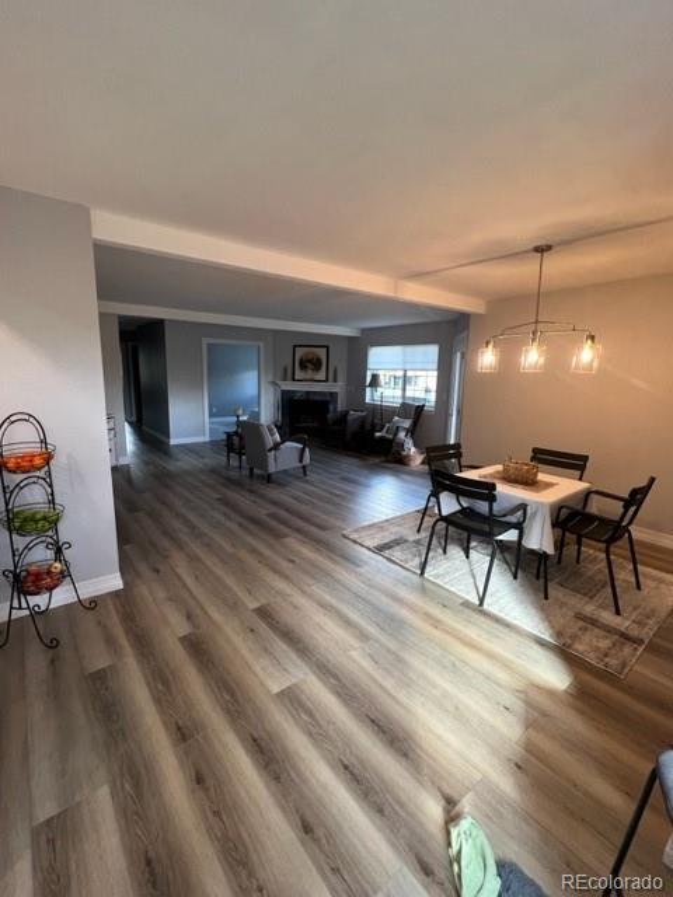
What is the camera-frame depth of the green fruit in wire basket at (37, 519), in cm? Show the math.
Edge pixels: (7, 524), (60, 516)
True span across the line of sight ≈ 28.9 cm
Span in the image = √((60 - 7)² + (524 - 516)²) = 54 px
Focal length ≈ 390 px
Distance from the camera = focal length × true span / span in the image = 390 × 28.9 / 54 = 208.7 cm
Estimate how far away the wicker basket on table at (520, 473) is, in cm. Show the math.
Edge pixels: (501, 472), (538, 472)
True span across the line of sight ≈ 28.9 cm
Span in the image = 538 - 501 = 37 px
Distance from the camera = focal length × true span / span in the image = 390 × 28.9 / 37 = 304.6 cm
